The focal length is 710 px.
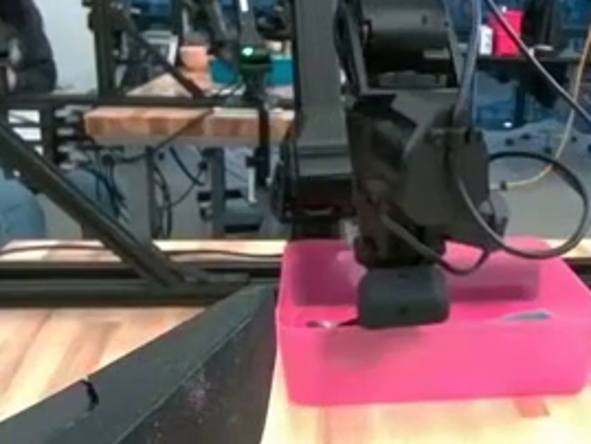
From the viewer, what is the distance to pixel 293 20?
0.645 metres

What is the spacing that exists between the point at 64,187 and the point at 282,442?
12.91 inches

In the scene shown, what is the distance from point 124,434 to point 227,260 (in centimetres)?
71.5

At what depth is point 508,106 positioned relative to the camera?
4652mm

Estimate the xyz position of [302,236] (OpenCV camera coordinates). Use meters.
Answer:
(0.009, 0.013, 0.690)

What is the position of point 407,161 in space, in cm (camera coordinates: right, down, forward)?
(6.7, -3.6, 42.3)

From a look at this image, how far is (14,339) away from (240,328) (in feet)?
2.053

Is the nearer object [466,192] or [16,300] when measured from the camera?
[466,192]

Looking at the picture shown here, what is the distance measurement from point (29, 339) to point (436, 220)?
15.79 inches

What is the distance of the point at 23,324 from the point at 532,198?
3348mm

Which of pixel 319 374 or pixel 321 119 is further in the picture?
pixel 321 119

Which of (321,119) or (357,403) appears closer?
(357,403)

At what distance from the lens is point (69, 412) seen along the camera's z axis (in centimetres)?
7.3

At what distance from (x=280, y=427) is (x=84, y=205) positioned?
0.978 ft

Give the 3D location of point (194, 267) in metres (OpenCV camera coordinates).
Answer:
(-0.097, 0.044, 0.752)

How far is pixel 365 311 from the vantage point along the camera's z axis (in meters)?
0.477

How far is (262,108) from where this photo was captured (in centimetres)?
171.4

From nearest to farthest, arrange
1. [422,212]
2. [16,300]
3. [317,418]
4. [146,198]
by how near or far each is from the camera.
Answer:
[422,212] → [317,418] → [16,300] → [146,198]

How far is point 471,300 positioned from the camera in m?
0.693

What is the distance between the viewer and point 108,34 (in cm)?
197.1

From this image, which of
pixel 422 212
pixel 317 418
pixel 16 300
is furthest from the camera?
pixel 16 300

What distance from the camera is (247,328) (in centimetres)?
9.4

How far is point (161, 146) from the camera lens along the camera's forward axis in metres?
1.758
